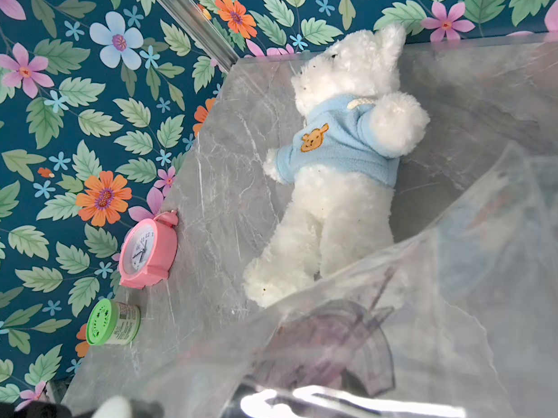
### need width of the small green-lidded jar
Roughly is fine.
about 3 in

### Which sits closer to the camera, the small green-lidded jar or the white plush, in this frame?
the white plush

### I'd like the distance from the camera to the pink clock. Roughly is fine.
about 20 in

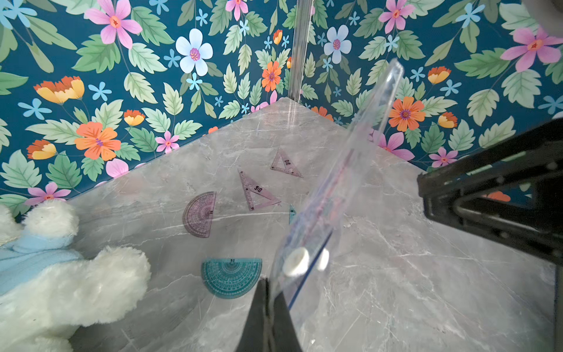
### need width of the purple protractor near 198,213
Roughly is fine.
about 2 in

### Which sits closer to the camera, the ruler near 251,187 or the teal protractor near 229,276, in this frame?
the teal protractor

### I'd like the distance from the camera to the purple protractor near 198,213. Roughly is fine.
about 15 in

